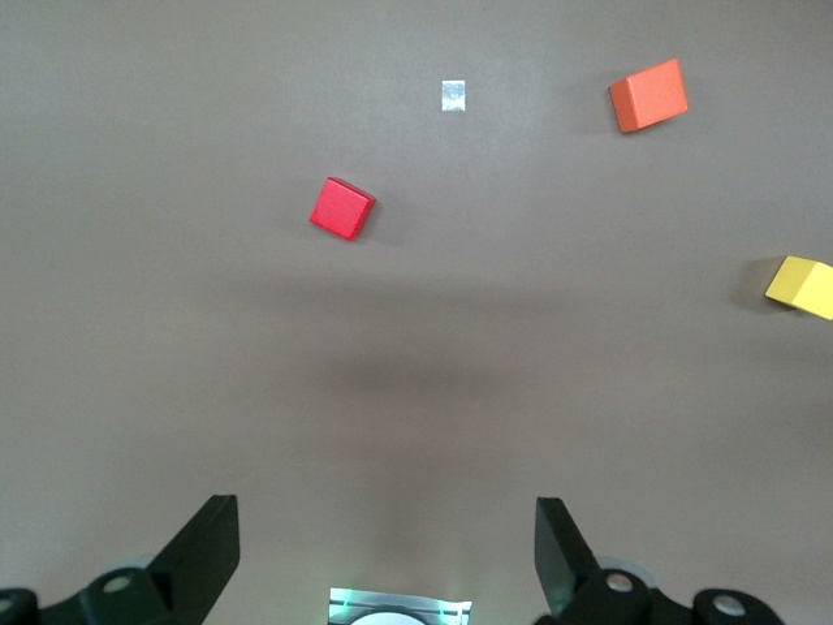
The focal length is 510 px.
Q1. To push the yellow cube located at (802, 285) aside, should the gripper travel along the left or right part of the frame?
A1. right

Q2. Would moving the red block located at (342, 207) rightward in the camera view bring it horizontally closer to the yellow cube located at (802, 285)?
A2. yes

